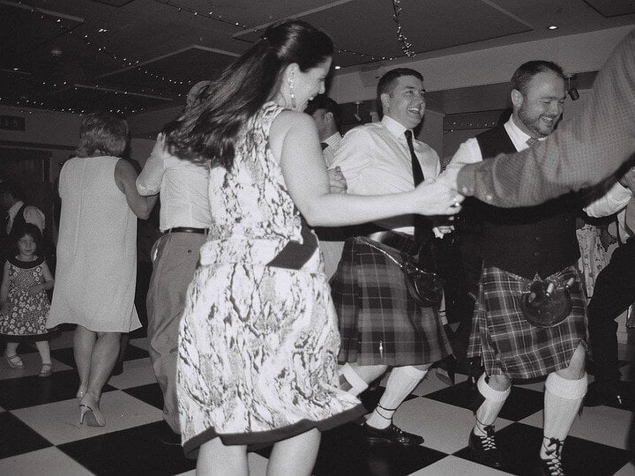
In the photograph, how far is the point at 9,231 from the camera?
13.1 ft

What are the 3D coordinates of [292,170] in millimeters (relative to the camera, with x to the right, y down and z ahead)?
(-48, -130, 1049)

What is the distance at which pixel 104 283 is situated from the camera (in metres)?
2.34

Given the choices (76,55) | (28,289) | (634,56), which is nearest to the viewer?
(634,56)

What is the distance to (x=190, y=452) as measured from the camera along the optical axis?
3.79ft

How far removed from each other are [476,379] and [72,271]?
201 centimetres

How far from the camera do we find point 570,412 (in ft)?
5.92

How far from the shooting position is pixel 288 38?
116 centimetres

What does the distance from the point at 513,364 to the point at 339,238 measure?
97 cm

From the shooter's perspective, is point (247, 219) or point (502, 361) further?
point (502, 361)

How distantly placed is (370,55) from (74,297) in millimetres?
4796

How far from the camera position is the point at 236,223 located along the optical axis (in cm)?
112

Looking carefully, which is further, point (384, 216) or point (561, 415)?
point (561, 415)

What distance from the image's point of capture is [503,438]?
221cm

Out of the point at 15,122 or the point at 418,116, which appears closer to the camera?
the point at 418,116

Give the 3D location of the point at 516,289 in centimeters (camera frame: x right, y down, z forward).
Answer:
(67, 17, 185)

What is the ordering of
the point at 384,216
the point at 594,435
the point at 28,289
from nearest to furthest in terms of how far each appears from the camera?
the point at 384,216 < the point at 594,435 < the point at 28,289

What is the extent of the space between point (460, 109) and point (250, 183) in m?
6.99

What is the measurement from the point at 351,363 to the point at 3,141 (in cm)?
942

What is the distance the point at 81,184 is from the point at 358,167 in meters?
1.20

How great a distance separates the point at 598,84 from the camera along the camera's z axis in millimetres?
867

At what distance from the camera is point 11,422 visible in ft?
7.54

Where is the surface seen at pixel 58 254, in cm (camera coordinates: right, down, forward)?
(-114, 7, 241)
